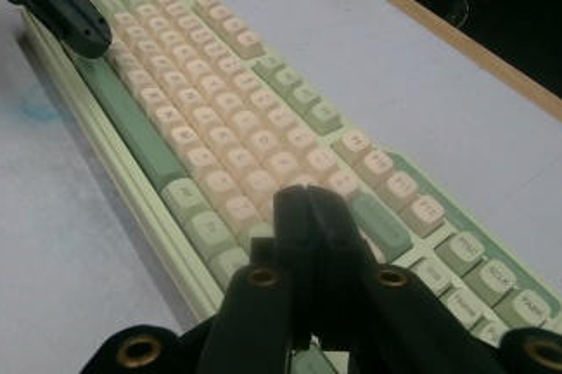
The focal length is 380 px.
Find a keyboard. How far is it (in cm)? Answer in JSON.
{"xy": [211, 127], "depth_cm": 21.8}
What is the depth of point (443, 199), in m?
0.215
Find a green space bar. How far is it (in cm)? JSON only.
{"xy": [151, 151], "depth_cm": 19.9}
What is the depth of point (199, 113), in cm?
22.1
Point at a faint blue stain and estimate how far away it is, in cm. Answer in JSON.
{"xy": [38, 108], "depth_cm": 23.9}
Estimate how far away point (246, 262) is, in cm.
16.8
